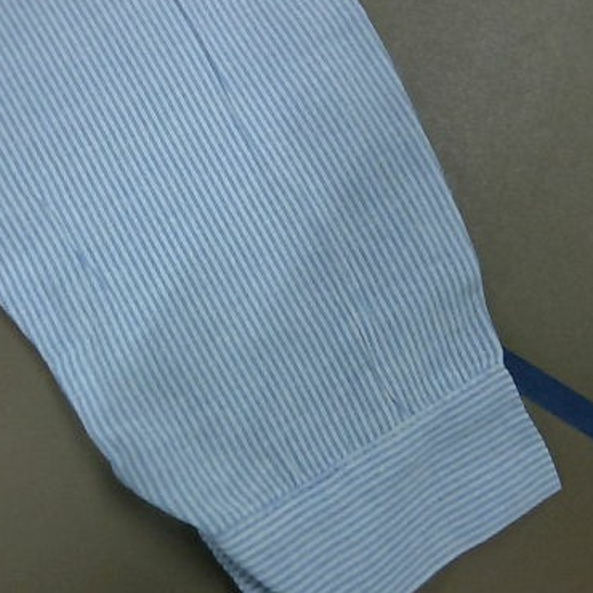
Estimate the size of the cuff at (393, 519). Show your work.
Physical size ≈ 9.1 cm
Edges: (271, 592), (538, 433)
Size in pixels = √((538 - 271)² + (592 - 433)²) = 311 px
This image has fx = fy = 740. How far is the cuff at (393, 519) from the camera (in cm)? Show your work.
Distance from the camera = focal length · physical size / size in pixels = 740 · 9.1 / 311 = 21.7 cm
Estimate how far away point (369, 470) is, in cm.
21.3
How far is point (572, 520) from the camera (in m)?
0.22
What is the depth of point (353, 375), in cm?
21.5
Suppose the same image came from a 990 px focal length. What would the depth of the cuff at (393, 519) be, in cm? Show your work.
Distance from the camera = focal length · physical size / size in pixels = 990 · 9.1 / 311 = 29.0 cm
